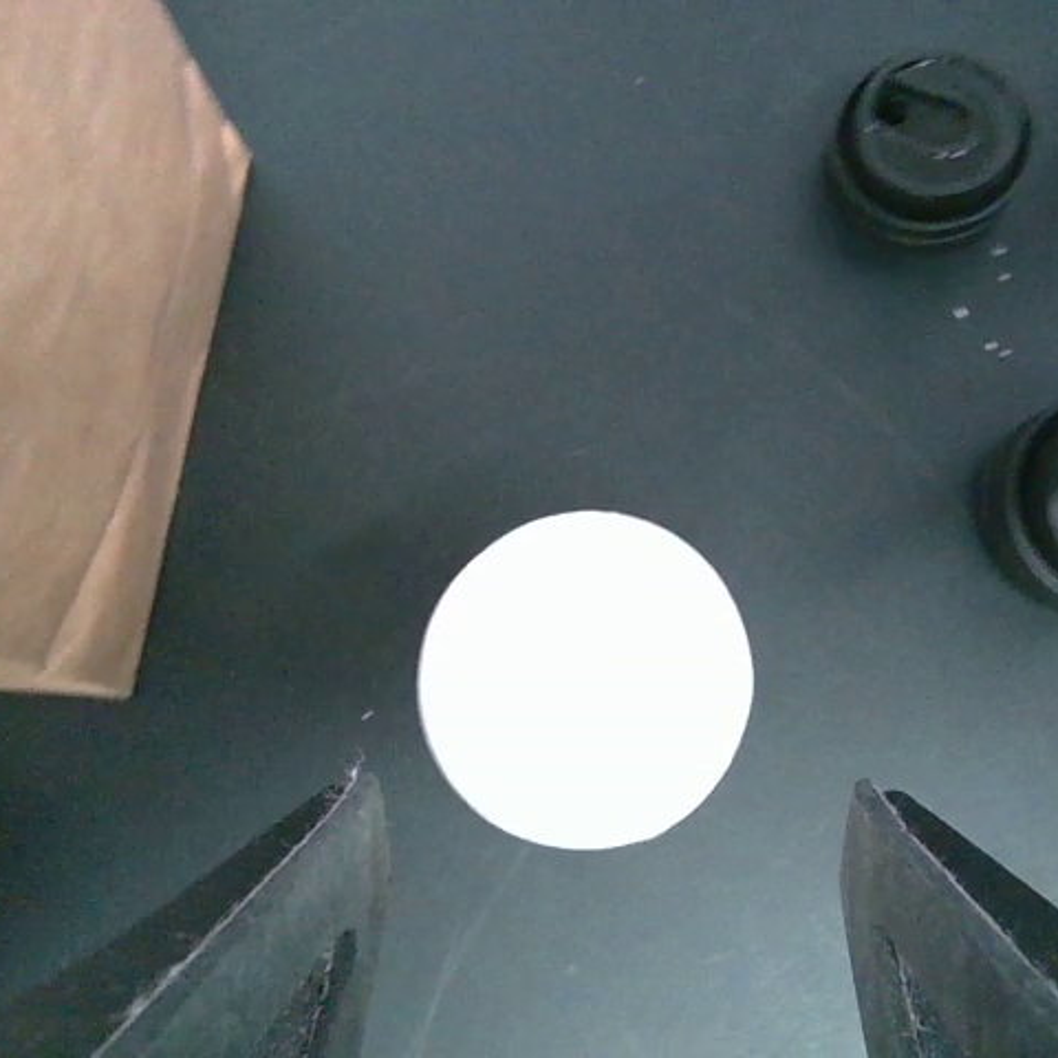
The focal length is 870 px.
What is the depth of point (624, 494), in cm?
36.4
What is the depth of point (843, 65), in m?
0.439
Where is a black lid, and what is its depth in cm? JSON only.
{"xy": [933, 131], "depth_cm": 37.4}
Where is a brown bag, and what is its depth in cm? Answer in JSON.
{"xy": [76, 164], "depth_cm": 26.3}
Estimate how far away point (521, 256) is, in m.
0.400
